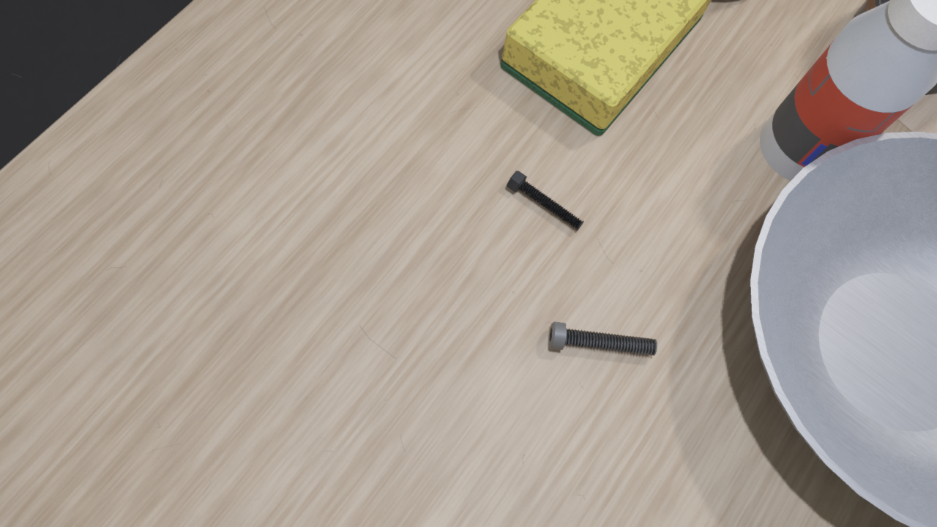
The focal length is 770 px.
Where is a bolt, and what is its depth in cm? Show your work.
Location: (542, 199)
Endpoints: (510, 177), (581, 224)
Size in the image = sqrt((581 - 510)^2 + (224 - 177)^2) = 85 px
Actual size: about 4.1 cm
Depth = focal length * actual size / size in the image = 770 * 4.1 / 85 = 37.1 cm
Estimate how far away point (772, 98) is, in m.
0.41
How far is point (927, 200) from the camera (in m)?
0.37
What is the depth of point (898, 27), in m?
0.30
